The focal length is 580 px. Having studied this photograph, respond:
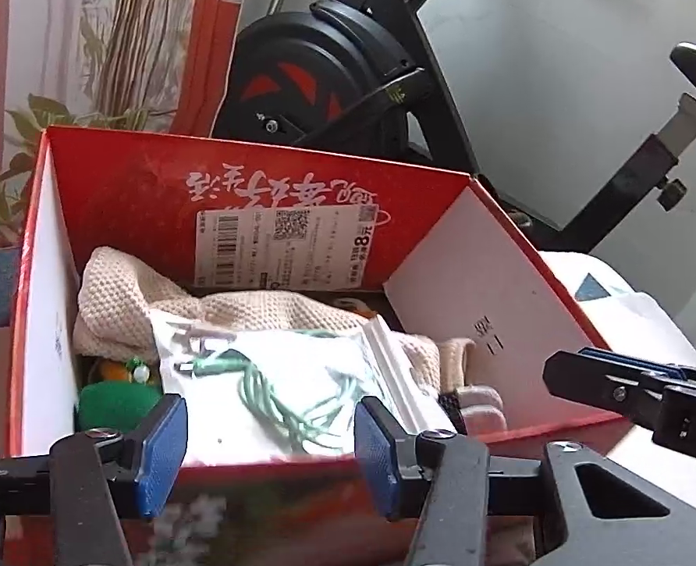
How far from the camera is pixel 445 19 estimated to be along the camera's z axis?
47.03 inches

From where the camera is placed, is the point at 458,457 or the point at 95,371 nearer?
the point at 458,457

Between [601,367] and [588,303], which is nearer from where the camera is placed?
[601,367]

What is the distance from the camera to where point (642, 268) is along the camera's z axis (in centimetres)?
114.7

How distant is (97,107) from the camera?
0.705 meters

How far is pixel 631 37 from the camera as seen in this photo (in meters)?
0.975

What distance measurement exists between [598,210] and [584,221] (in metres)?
0.033

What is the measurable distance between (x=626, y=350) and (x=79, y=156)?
549mm

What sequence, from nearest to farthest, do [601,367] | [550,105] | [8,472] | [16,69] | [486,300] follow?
[8,472] < [601,367] < [486,300] < [16,69] < [550,105]

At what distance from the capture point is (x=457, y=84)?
1236 mm

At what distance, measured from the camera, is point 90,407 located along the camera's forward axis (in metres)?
0.262

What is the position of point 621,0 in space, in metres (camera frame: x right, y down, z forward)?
(0.556, -0.540, 0.960)

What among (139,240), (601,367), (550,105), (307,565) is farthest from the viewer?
(550,105)

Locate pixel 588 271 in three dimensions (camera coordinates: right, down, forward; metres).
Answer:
(0.306, -0.013, 0.696)

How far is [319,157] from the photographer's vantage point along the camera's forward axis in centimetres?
37.8

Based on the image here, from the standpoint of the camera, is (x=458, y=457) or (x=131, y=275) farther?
(x=131, y=275)

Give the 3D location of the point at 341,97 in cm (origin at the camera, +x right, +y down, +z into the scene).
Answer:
(-0.7, -34.8, 106.6)

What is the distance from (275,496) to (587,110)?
110.4 centimetres

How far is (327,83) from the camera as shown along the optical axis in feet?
3.504

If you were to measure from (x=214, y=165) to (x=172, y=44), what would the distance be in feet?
1.632

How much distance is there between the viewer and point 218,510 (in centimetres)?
19.1

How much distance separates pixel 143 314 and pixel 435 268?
22.4 cm

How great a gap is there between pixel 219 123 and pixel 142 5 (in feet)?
1.851
